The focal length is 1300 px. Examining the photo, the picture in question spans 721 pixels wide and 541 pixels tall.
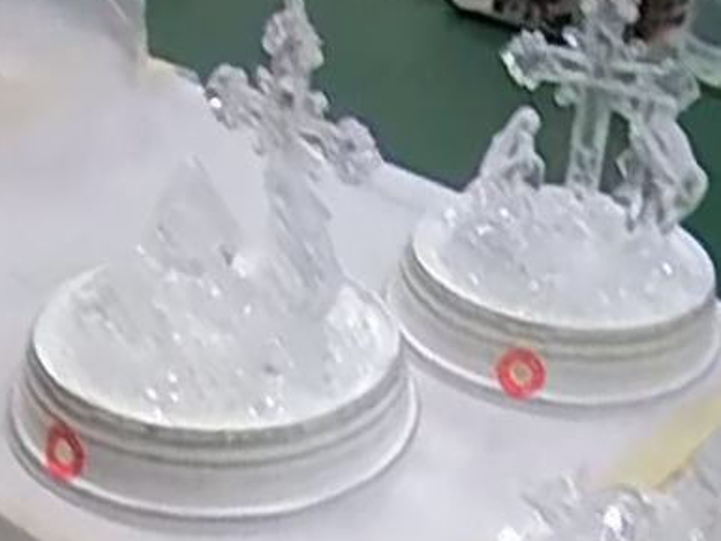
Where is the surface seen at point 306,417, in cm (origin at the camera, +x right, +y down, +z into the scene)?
(-1.9, 5.3, 47.0)

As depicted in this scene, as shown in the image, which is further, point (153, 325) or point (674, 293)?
point (674, 293)

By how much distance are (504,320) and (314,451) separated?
11.3 centimetres

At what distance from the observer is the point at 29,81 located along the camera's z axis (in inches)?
28.62

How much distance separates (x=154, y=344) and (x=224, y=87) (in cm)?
10.4

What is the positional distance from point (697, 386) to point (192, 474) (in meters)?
0.227

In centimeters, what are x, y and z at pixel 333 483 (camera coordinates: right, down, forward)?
(-1.0, 7.8, 47.6)

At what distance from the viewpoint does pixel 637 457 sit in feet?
1.729

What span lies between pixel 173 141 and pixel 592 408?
12.48 inches

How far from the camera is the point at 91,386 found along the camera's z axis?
0.470 m

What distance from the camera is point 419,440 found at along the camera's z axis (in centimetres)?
51.2

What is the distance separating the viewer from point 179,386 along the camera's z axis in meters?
0.474

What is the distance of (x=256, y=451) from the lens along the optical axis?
0.459m

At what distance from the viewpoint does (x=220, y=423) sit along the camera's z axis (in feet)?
1.510

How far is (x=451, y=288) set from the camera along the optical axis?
22.21 inches

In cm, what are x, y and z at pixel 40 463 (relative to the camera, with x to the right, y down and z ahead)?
(-11.6, 7.0, 48.1)

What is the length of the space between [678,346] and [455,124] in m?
0.548

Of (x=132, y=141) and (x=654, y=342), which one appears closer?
(x=654, y=342)

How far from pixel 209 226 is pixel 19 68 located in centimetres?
24.5

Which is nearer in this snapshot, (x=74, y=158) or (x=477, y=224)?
(x=477, y=224)

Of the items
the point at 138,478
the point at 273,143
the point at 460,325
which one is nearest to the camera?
the point at 138,478

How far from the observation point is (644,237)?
59.9 centimetres

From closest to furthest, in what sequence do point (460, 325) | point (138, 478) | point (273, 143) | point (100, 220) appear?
point (138, 478), point (273, 143), point (460, 325), point (100, 220)
